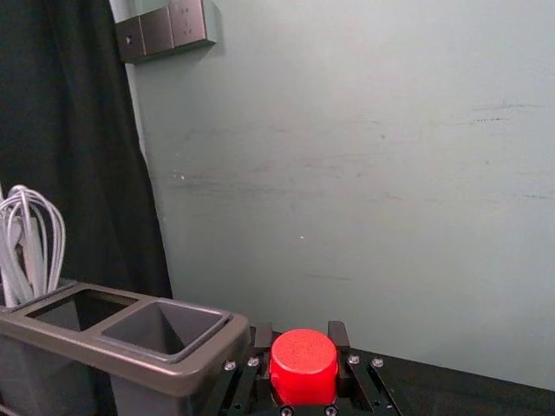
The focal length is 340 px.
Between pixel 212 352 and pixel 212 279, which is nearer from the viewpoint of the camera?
pixel 212 352

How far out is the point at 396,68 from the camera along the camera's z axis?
59.2 centimetres

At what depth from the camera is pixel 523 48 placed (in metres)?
0.51

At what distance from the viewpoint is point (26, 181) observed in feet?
2.43

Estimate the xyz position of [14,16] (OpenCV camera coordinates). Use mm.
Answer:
(-527, -386, 683)

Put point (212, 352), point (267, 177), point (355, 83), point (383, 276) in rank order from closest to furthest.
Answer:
point (212, 352) → point (355, 83) → point (383, 276) → point (267, 177)

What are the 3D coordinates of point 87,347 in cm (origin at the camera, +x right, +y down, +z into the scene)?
(-10.4, 7.6, 18.6)

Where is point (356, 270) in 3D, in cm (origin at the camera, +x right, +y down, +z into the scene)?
(16.8, 13.0, 71.5)

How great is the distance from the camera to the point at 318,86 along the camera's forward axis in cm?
66.1

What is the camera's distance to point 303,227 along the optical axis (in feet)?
2.45

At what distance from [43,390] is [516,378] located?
73.6cm

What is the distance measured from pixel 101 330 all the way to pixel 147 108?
778 mm

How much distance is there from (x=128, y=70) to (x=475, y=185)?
2.673ft

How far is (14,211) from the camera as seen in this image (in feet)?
0.83

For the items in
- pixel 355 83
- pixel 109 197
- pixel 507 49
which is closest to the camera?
pixel 507 49

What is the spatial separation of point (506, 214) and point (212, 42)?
65.5cm

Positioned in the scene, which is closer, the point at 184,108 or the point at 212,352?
the point at 212,352

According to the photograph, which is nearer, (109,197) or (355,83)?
(355,83)

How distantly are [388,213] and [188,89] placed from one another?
53.0 centimetres

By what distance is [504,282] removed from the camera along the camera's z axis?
1.948ft

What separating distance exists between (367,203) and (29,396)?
0.57m

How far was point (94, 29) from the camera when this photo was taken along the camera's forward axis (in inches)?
30.56

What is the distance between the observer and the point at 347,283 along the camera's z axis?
0.73 meters
